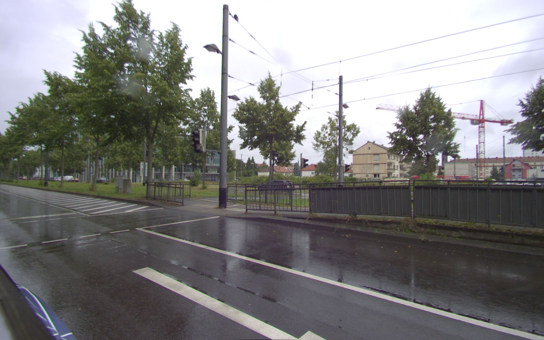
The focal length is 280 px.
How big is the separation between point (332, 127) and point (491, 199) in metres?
30.6

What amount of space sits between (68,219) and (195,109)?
23813mm

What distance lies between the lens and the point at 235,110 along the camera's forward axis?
80.7ft

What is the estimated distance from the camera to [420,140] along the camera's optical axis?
2763cm

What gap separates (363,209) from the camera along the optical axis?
25.1ft

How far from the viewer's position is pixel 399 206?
6.81 m

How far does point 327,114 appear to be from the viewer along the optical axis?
3303cm

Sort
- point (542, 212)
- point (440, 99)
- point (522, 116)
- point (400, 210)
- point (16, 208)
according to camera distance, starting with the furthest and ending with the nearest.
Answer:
point (440, 99) → point (522, 116) → point (16, 208) → point (400, 210) → point (542, 212)

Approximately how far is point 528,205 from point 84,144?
222 ft

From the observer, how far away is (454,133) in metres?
28.1

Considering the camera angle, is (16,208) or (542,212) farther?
(16,208)

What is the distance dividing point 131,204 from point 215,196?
410cm

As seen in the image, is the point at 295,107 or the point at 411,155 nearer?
the point at 295,107

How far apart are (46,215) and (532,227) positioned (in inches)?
481

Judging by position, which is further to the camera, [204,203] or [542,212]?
[204,203]

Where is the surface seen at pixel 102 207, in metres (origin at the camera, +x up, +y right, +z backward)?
(-1.44, -6.32, -10.81)

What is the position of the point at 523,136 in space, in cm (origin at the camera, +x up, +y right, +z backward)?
(260, 2076, -2295)

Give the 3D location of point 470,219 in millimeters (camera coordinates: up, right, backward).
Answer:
(-1000, 4159, -5812)

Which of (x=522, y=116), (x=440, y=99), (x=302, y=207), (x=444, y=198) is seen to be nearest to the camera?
(x=444, y=198)

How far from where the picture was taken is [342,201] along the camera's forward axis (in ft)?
25.8

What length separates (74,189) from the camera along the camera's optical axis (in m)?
21.9

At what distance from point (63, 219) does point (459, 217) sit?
10.1m

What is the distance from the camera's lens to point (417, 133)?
2739cm
